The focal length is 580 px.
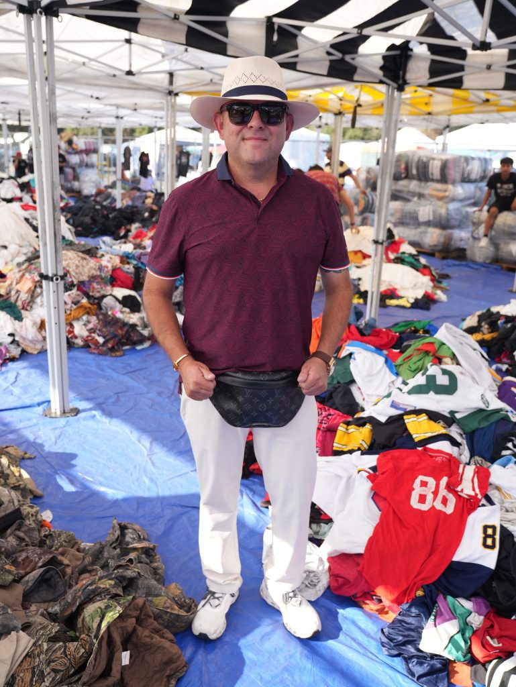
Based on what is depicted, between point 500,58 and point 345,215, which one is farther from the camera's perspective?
point 345,215

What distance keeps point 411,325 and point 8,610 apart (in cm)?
488

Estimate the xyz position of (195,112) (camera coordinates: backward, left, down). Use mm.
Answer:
(-2268, 243, -902)

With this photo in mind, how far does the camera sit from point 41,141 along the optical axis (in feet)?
13.0

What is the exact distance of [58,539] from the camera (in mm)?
2834

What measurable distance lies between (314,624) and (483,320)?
503 cm

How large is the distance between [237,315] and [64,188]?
73.3 ft

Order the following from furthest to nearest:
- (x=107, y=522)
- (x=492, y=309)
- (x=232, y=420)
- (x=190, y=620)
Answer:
(x=492, y=309), (x=107, y=522), (x=190, y=620), (x=232, y=420)

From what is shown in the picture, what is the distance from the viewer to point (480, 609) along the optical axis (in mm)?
2566

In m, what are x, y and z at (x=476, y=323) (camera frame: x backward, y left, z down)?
(-6.80, -2.55, -0.23)

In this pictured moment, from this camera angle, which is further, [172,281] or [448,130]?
[448,130]

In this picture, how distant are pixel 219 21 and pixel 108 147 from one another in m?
22.8

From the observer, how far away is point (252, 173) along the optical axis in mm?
1987

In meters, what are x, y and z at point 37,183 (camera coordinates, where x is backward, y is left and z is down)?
(-4.05, 1.53, -1.11)

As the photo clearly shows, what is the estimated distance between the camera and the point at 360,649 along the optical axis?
2.46 m

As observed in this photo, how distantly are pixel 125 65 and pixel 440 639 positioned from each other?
832 centimetres

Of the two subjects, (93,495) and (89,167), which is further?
(89,167)

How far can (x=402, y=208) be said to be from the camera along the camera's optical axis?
12750 mm

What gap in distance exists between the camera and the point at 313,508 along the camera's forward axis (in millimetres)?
3232

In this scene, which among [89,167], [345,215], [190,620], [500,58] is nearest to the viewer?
[190,620]

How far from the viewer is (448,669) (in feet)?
7.79

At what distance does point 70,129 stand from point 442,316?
2593cm

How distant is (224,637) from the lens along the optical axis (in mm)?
2482
